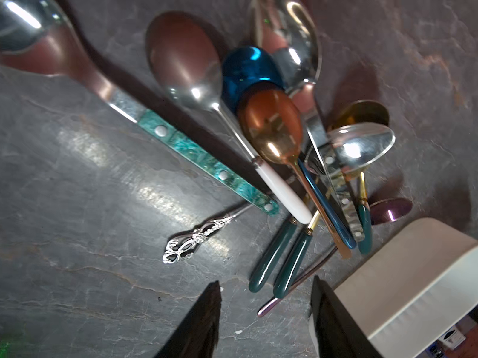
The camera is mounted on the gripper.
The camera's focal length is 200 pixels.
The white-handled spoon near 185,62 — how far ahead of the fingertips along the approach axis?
5.8 cm in the pointing direction.
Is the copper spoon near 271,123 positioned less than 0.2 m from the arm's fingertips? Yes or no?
yes
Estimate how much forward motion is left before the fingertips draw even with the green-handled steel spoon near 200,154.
About 6.1 cm.
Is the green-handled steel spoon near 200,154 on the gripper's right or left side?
Left, that's it.
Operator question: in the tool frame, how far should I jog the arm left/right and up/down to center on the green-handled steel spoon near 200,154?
The gripper should go 4.4 cm to the left and 4.1 cm up.
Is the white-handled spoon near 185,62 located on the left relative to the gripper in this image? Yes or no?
yes
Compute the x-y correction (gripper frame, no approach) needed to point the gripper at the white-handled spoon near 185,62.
To line the gripper up with the white-handled spoon near 185,62 in its own frame, it should move 4.3 cm to the left and 9.1 cm up.
